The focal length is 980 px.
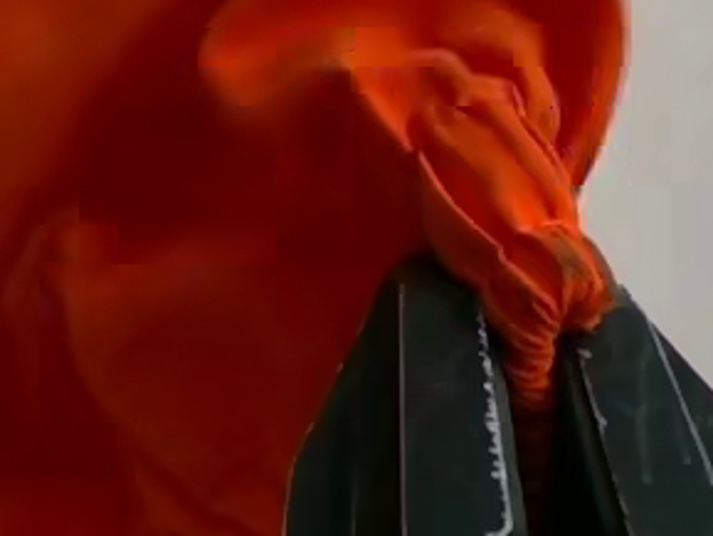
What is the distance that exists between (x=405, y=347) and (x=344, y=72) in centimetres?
3.2

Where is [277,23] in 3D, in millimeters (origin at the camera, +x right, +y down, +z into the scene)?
(-9, -27, 108)

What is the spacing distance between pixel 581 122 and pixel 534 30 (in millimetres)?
11

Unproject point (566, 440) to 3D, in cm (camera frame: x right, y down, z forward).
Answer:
(1.5, 1.2, 7.0)

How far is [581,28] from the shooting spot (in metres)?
0.098

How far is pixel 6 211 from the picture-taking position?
0.150 m

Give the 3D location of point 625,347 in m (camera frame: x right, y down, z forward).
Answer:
(0.020, 0.006, 0.073)

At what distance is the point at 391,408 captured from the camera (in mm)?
68

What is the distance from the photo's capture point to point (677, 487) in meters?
0.064

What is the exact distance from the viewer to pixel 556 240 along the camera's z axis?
0.074 m

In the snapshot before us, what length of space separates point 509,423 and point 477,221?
1.8cm

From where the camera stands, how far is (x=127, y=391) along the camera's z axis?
12.7 cm

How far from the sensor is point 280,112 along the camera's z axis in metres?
0.102

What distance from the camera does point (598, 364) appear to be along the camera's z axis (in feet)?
0.234

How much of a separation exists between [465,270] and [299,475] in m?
0.021

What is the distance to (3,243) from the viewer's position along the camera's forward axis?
0.495 feet

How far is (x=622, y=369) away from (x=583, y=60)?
0.130ft
